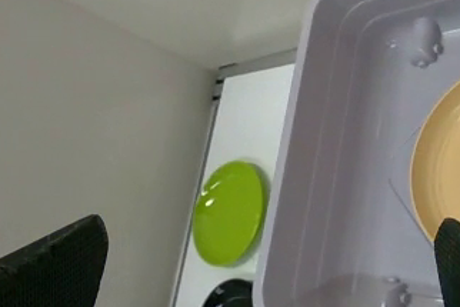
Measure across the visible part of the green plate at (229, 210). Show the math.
Actual size ≈ 14.7 cm
Opposite edges: (220, 264), (237, 161)
Size in the image = √((237 - 220)² + (264 - 161)²) = 104 px
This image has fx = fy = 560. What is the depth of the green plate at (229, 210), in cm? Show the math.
Depth = focal length · actual size / size in the image = 560 · 14.7 / 104 = 79.2 cm
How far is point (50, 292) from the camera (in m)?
0.115
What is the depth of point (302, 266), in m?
0.594
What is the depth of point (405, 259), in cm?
57.9
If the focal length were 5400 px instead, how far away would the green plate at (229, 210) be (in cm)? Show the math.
Depth = focal length · actual size / size in the image = 5400 · 14.7 / 104 = 763.3 cm
